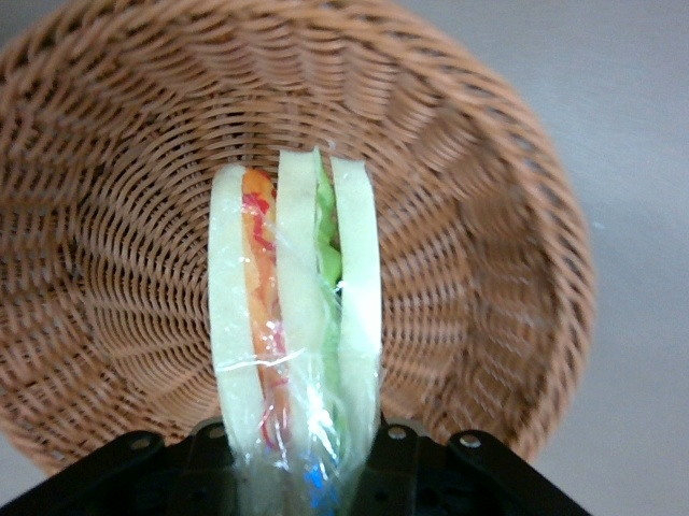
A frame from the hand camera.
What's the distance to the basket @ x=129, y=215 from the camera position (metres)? 0.213 m
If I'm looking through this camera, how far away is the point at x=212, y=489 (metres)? 0.087 m
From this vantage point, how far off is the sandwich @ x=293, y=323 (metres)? 0.113 m
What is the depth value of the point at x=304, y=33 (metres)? 0.150 m
